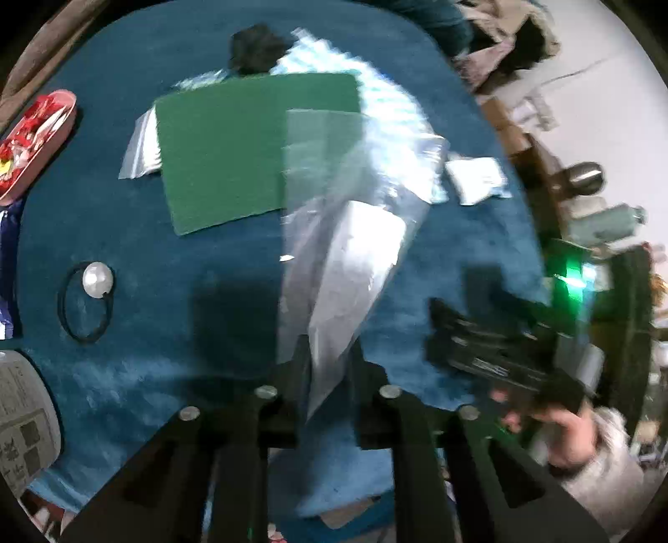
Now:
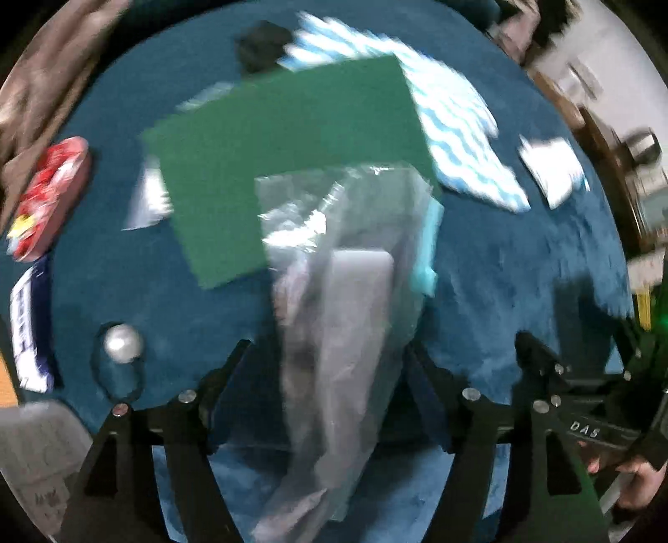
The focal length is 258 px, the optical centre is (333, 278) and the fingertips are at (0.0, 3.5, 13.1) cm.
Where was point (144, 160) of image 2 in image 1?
[143, 119]
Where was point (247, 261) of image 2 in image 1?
[222, 214]
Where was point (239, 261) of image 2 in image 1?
[214, 214]
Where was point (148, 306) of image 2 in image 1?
[122, 248]
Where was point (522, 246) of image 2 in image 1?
[435, 232]
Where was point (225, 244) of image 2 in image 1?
[205, 199]
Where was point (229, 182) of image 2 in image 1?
[215, 152]
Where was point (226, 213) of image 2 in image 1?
[210, 175]
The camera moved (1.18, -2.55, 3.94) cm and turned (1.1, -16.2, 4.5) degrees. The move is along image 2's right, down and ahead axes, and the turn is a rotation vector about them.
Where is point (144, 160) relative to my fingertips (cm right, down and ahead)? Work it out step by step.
In image 1: (143, 119)
Lens distortion: too large to triangulate
Estimated depth ~ 15.6 cm
Right of the camera ~ -15.9 cm
Down from the camera ~ -9.9 cm
From the fingertips = (right, down, depth) - fingertips = (-15.9, -9.9, 15.6) - (0.0, 3.5, 13.1) = (-15.9, -13.4, 2.5) cm
Would the fingertips close on that exact spot? no
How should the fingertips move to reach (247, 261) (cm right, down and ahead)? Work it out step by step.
In image 1: (222, 214)
Lens distortion: too large to triangulate
Estimated depth ~ 13.1 cm
Right of the camera = (x - centre x) * depth / focal length = (247 - 333) * 13.1 / 258 = -4.4 cm
Down from the camera = (y - centre y) * depth / focal length = (261 - 278) * 13.1 / 258 = -0.9 cm
From the fingertips = (right, down, depth) - fingertips = (-4.4, -0.9, 13.1) - (0.0, 3.5, 13.1) = (-4.4, -4.4, 0.0) cm
Would the fingertips close on that exact spot? no
